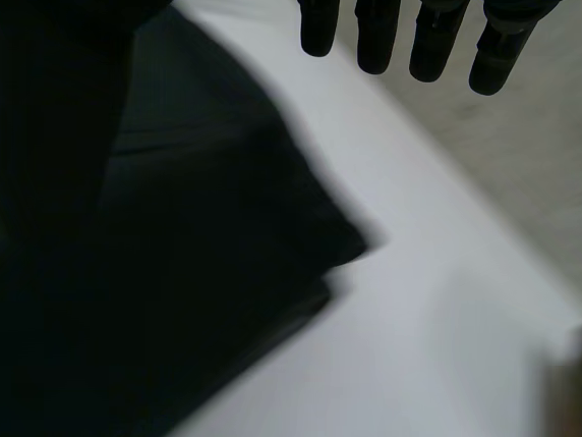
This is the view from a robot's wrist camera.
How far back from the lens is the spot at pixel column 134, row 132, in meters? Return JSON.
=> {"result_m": 0.216}
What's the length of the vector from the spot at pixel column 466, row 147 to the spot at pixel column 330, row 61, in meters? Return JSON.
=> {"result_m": 0.242}
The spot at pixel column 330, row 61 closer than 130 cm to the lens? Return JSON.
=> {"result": true}
